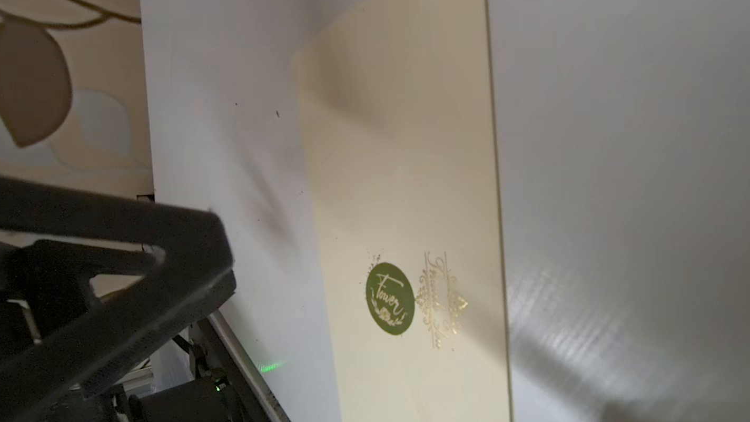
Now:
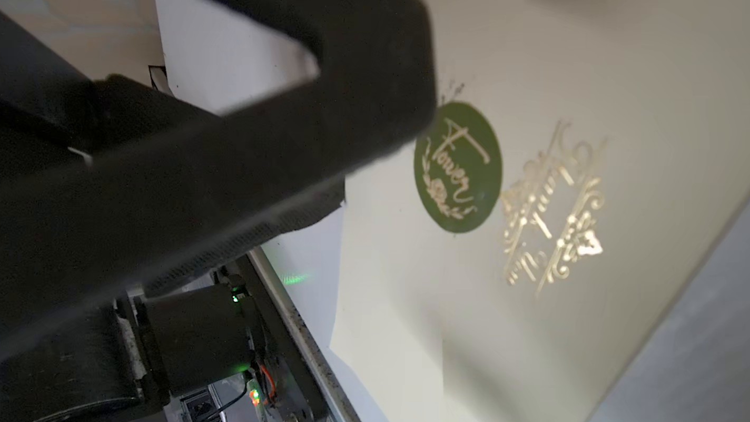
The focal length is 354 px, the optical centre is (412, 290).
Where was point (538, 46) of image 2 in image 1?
[407, 233]
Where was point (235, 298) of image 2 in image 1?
[217, 388]
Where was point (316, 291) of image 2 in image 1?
[290, 372]
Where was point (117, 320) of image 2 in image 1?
[116, 416]
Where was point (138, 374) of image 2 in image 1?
out of view
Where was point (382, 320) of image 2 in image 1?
[340, 387]
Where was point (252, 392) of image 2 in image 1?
out of view
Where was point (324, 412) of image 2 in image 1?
out of view
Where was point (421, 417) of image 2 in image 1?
out of view
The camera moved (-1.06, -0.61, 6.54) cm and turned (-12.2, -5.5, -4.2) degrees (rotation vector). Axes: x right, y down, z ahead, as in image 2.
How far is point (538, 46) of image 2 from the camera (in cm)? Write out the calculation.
Match in image 1: (407, 233)
Lens distortion: small, but non-square pixels can throw off triangulation
Depth by eye ~ 6.9 cm
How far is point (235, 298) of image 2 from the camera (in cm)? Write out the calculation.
Match in image 1: (217, 388)
Lens distortion: small
With the camera's turn undone = (217, 388) rotated by (12.2, 5.5, 4.2) degrees = (261, 296)
Shift in x = 261 - 235 = 26 px
Pixels from centre = 261 - 412 = -151 px
Depth = (focal length * move right - pixels from centre * move ahead) / shift = (354 * (-1.06) - (-151) * 6.54) / 26 = (-375.24 - (-987.54)) / 26 = 612.3 / 26 = 23.5 cm
